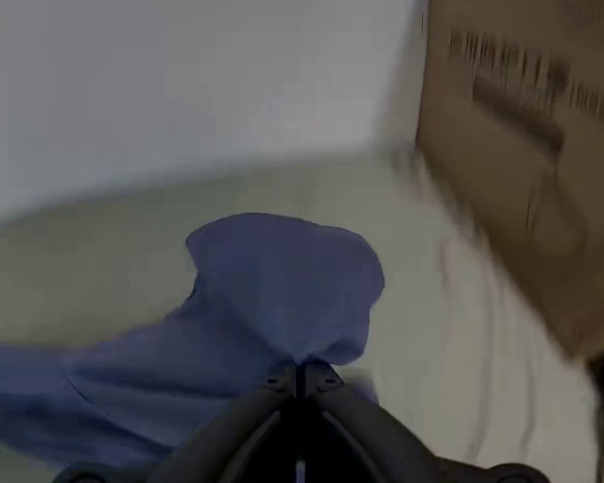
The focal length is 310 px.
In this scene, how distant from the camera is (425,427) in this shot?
244 millimetres

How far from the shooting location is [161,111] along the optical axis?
55.6 cm

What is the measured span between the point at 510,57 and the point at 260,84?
45.4 centimetres

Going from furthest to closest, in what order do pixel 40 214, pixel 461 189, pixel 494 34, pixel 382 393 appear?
1. pixel 40 214
2. pixel 461 189
3. pixel 494 34
4. pixel 382 393

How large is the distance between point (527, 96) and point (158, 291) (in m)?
0.564

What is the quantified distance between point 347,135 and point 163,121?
0.410 m

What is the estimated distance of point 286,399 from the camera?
3.22 inches

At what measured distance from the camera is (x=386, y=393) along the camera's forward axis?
0.274 meters

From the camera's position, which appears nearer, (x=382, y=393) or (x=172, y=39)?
(x=382, y=393)

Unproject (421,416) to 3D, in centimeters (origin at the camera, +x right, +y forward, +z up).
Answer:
(11.7, 25.3, -17.1)

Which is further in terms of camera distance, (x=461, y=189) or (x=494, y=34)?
(x=461, y=189)

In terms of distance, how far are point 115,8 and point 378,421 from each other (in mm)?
685

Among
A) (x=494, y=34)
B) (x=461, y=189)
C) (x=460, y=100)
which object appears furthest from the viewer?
(x=461, y=189)

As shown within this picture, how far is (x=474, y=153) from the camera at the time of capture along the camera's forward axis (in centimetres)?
45.0

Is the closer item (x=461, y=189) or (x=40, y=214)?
(x=461, y=189)

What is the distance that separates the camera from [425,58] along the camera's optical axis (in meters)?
0.535

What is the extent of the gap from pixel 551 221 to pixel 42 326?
0.723m

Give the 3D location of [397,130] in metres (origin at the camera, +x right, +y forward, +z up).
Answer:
(0.227, 0.676, 0.263)

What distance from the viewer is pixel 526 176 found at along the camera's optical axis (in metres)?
0.339

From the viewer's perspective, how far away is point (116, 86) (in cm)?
49.7

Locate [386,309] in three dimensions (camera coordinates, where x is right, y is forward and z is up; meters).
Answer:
(0.101, 0.351, -0.081)

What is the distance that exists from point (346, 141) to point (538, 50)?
0.464 metres

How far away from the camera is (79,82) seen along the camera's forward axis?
46.7cm
